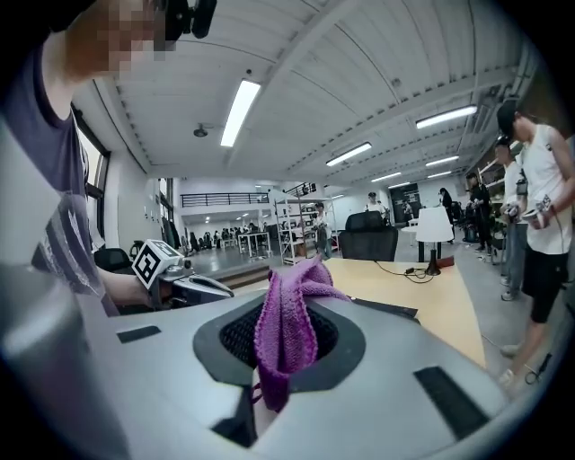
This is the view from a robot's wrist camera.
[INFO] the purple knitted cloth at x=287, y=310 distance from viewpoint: 0.08 meters
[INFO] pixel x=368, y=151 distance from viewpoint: 3.21 meters
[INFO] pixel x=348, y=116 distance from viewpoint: 1.94 meters
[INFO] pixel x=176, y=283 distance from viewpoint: 0.19 meters
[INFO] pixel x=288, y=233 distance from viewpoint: 3.73 meters
